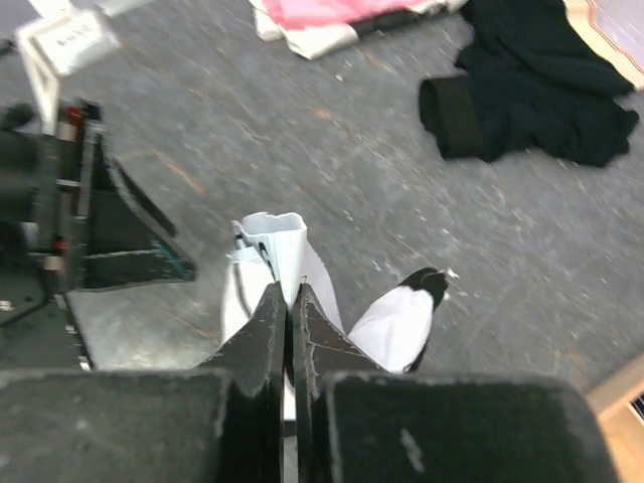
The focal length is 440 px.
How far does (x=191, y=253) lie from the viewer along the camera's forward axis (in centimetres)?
44.1

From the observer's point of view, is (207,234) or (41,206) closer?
(41,206)

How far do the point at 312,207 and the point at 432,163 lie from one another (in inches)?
5.69

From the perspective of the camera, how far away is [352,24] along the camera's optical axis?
1.724 feet

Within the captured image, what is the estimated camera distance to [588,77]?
50.3 cm

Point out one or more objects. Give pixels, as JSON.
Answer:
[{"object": "white cloth", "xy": [279, 247]}]

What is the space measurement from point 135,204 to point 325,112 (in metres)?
0.304

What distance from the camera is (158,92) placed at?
50.6 cm

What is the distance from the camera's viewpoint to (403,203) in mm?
473

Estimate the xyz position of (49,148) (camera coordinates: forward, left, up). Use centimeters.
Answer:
(23.2, 15.2, 5.2)

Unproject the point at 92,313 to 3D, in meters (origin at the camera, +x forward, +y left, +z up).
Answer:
(0.414, 0.227, -0.071)

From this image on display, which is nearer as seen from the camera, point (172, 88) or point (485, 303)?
point (485, 303)

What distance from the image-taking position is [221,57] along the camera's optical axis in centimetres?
52.7

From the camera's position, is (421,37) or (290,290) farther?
(421,37)

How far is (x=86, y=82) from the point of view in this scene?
1.660 ft

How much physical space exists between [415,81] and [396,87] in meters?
0.024

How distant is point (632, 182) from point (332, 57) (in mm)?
368

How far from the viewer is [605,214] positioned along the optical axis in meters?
0.482
